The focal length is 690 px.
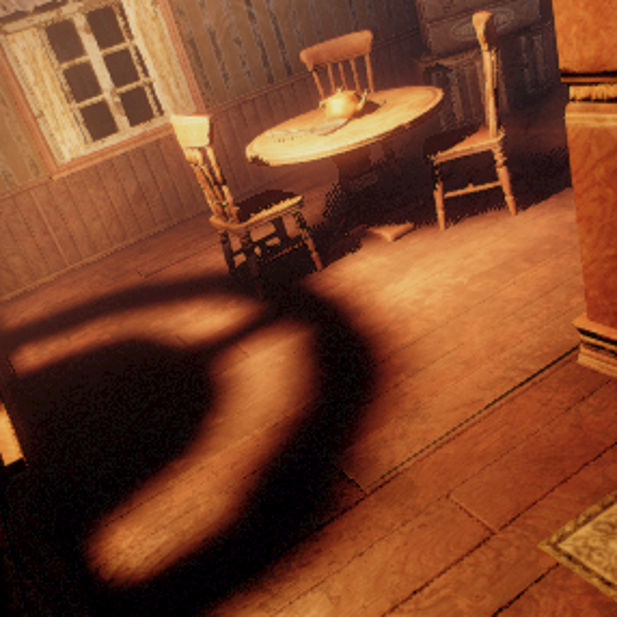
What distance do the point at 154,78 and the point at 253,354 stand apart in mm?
3593

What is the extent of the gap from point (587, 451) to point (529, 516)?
1.24ft

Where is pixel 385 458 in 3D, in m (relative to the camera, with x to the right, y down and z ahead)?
(0.31, 0.62, 2.77)

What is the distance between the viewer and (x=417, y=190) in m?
5.61

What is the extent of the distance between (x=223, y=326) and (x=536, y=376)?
2.08 metres

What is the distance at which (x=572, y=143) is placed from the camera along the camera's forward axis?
2.54m

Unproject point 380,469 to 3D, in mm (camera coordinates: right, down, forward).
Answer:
(289, 648, 2718)

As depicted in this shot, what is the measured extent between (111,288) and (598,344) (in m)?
4.02

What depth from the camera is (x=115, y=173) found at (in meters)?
6.45

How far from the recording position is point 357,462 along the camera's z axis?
280 cm

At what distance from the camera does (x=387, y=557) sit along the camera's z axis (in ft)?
7.61

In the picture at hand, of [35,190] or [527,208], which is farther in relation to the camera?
[35,190]

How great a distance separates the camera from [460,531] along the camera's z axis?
2328mm

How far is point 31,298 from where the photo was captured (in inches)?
239

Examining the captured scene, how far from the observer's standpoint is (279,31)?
22.8 feet

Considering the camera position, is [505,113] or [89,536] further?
[505,113]

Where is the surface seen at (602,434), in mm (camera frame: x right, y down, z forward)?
(1100, 478, 2546)

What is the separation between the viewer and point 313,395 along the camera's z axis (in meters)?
3.36

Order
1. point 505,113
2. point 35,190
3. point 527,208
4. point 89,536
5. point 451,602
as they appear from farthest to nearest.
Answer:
1. point 505,113
2. point 35,190
3. point 527,208
4. point 89,536
5. point 451,602

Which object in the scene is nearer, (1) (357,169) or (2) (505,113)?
(1) (357,169)

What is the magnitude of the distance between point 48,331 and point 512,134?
425 centimetres

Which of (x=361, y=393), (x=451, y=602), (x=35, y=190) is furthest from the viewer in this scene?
(x=35, y=190)

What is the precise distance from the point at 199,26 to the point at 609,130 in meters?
5.04
